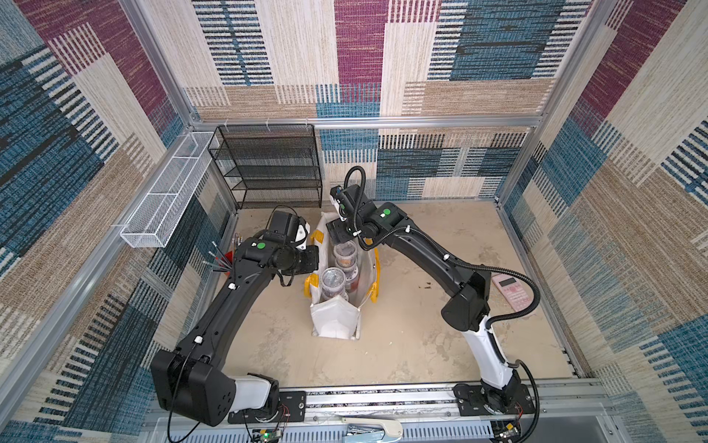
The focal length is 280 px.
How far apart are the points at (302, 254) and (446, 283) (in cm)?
33.7
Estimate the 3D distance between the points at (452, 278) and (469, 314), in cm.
7.3
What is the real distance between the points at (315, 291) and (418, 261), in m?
0.309
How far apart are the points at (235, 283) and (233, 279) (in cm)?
1.0
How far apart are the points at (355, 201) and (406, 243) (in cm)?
15.0
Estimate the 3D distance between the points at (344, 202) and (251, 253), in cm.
23.3
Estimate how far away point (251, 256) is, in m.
0.525
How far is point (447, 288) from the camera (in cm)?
54.8
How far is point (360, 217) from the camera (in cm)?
63.1
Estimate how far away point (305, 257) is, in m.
0.687
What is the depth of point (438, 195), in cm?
126.3
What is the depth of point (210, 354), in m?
0.407
